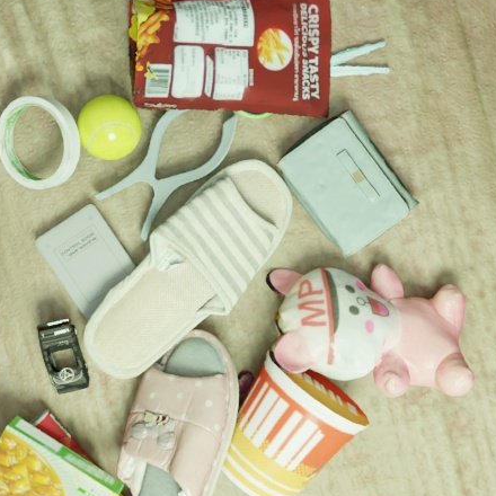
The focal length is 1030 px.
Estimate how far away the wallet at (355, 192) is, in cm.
107.1
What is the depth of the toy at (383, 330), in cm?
106.0
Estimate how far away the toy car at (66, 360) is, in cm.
106.7
